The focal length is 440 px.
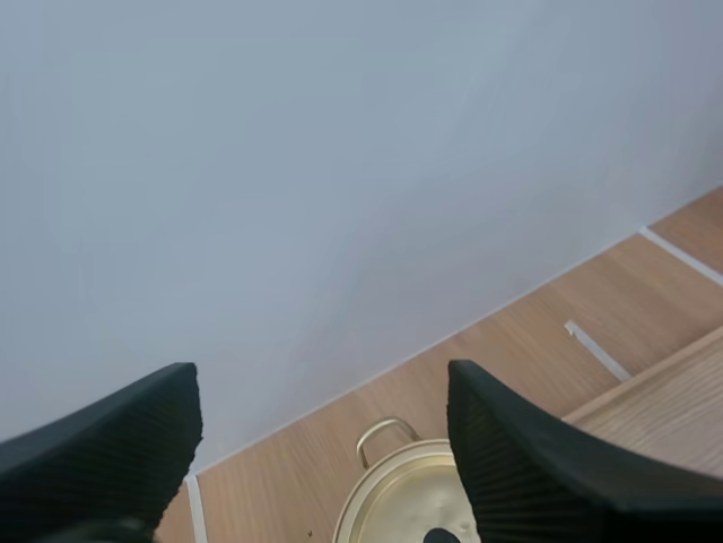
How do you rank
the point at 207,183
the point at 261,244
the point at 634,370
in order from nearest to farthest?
the point at 207,183, the point at 261,244, the point at 634,370

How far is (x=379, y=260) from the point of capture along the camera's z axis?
1.299ft

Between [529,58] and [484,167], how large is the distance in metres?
0.090

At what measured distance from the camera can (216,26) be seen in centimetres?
23.3

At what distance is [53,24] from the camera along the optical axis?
0.667ft

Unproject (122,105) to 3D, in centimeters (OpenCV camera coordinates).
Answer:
(-13.4, -8.9, 23.6)

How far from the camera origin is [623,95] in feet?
1.298

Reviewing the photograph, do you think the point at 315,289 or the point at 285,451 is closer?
the point at 315,289

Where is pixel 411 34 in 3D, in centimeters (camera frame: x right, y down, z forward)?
(2.7, -15.2, 28.1)

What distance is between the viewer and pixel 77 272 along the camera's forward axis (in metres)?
0.285

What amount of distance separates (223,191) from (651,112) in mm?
409

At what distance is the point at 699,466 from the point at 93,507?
0.452 metres

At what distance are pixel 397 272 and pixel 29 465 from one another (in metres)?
0.363

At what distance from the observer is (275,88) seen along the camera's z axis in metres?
0.267

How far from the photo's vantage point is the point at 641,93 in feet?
1.321

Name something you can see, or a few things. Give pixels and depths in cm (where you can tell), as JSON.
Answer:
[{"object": "tray", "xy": [667, 413], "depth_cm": 39.7}, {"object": "knob", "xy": [443, 534]}, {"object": "pot", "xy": [390, 502], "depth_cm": 35.3}]

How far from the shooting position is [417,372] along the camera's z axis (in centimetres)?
50.2

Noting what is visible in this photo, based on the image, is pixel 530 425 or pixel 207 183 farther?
pixel 207 183
